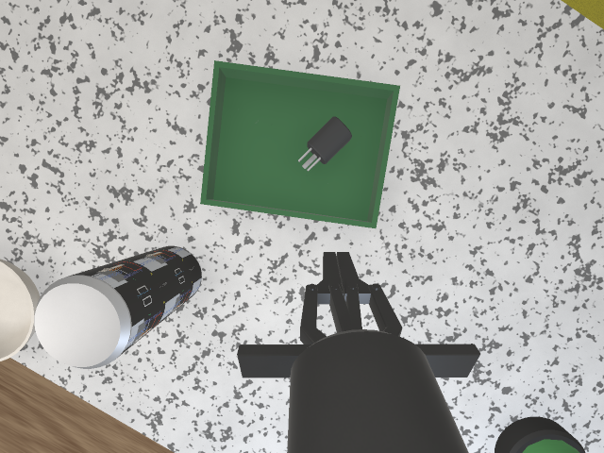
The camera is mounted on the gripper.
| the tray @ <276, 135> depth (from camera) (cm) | 26.6 |
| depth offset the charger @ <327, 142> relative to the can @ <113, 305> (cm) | 7.3 |
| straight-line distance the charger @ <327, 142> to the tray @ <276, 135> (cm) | 6.1 |
